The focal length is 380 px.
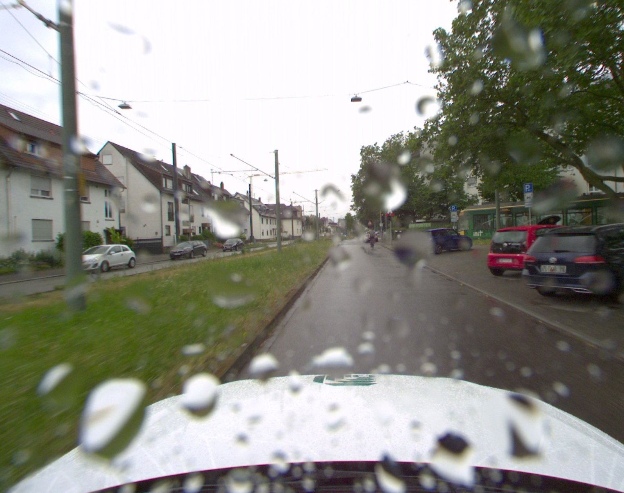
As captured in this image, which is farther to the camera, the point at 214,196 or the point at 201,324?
the point at 214,196

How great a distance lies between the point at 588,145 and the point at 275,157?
1992 centimetres

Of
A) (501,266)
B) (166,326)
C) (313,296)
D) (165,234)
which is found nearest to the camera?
(166,326)

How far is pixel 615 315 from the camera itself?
5898mm

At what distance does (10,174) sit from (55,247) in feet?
18.7

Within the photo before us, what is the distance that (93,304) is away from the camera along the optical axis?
755 centimetres

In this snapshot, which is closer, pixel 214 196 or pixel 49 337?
pixel 49 337

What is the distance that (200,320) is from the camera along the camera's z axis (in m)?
5.51

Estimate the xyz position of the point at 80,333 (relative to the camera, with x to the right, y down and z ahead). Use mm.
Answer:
(-3054, 1138, 5346)

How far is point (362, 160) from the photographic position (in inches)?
2835

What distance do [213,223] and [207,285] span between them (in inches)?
2074

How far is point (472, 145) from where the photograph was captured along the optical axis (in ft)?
74.0

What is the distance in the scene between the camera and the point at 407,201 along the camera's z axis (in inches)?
2040

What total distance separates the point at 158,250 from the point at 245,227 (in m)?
36.4

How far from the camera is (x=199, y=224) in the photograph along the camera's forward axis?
178ft

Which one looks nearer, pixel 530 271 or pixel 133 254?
pixel 530 271

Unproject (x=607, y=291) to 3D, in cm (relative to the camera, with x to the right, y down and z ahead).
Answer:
(516, 77, 627)

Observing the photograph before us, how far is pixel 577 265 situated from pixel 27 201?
100ft

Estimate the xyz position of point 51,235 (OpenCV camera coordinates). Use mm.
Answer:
(-18213, -812, 28145)

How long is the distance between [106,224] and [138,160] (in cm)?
1480

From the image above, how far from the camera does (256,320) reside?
19.9 ft

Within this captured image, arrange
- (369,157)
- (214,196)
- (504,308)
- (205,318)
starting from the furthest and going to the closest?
(369,157), (214,196), (504,308), (205,318)

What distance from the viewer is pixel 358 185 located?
74.0 metres
